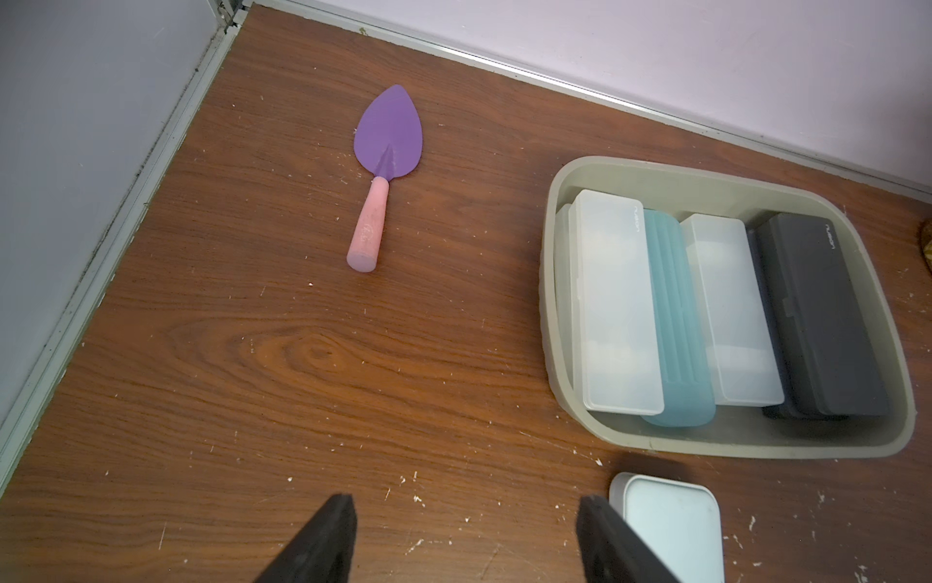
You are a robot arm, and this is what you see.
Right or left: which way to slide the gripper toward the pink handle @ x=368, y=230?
left
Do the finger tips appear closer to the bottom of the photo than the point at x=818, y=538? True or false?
false
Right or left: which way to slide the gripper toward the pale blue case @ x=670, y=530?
right
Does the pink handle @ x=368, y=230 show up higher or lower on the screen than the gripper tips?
higher
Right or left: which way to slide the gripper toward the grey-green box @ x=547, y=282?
right
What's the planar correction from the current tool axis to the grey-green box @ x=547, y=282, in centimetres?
7.1 cm to the right, 2.2 cm down
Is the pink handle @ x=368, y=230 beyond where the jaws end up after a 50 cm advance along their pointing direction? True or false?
false
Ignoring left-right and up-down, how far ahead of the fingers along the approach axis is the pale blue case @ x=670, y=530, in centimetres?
10.1 cm
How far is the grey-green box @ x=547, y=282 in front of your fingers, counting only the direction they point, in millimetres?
201 mm
